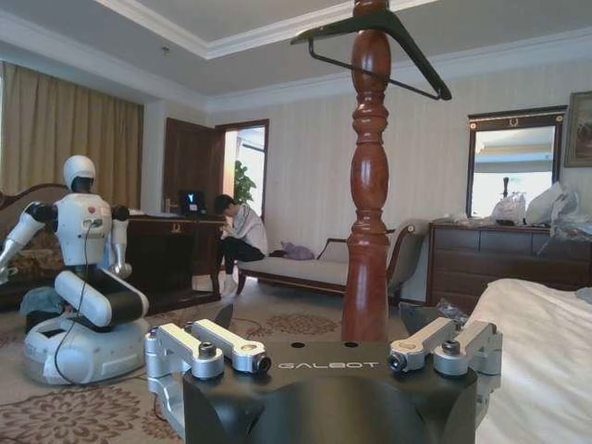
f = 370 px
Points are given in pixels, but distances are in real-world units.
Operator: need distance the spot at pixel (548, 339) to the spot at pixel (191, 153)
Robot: 4.45 meters
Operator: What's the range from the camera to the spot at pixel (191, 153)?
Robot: 4.62 meters
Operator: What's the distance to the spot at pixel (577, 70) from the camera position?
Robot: 2.95 meters
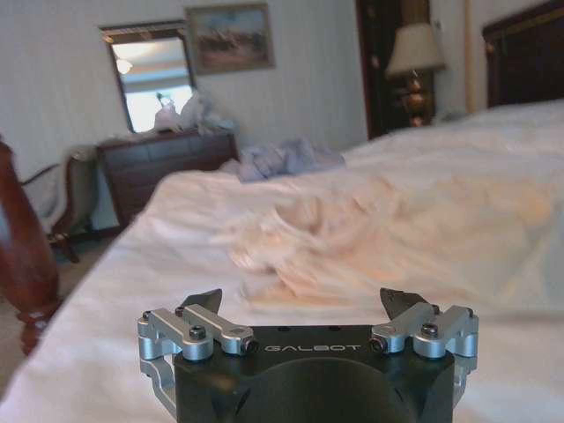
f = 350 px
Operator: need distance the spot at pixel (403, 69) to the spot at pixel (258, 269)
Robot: 2.52 meters
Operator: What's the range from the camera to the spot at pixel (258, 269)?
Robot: 0.42 meters
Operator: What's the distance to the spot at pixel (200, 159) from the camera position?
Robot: 3.07 meters
